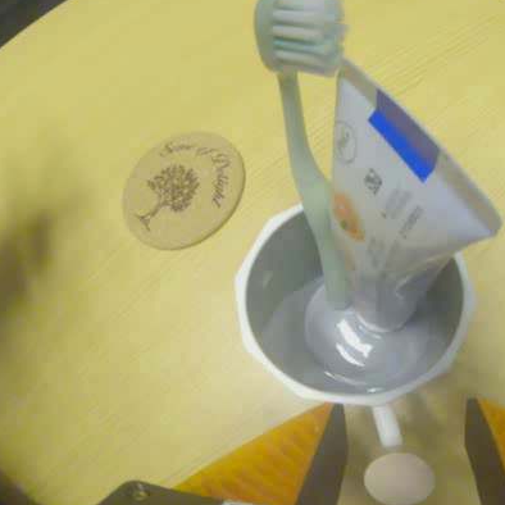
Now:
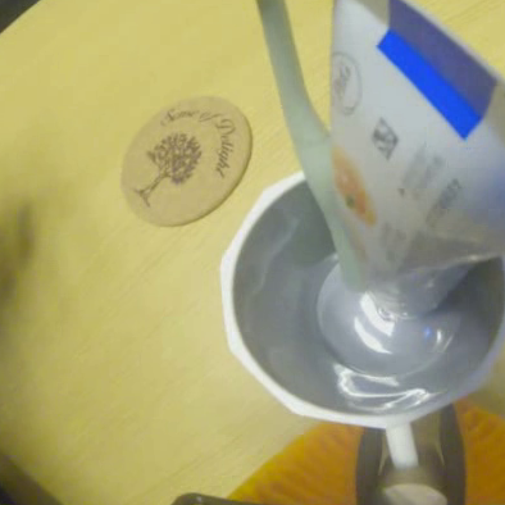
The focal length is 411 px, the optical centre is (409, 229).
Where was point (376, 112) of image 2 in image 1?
[367, 163]
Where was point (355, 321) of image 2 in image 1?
[336, 338]
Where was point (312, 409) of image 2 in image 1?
[311, 391]
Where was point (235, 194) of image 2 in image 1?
[230, 222]
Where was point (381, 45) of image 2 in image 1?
[370, 119]
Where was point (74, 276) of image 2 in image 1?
[77, 292]
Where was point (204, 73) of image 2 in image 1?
[200, 109]
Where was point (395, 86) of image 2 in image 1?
[379, 146]
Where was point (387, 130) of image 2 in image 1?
[375, 175]
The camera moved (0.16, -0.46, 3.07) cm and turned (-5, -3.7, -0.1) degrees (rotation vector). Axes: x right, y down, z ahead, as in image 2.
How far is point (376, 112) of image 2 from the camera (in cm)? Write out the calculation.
Match in image 1: (367, 163)
Lens distortion: too large to triangulate
Depth ~ 5.9 cm
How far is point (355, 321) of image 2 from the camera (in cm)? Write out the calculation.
Match in image 1: (336, 338)
Lens distortion: too large to triangulate
Depth ~ 15.9 cm
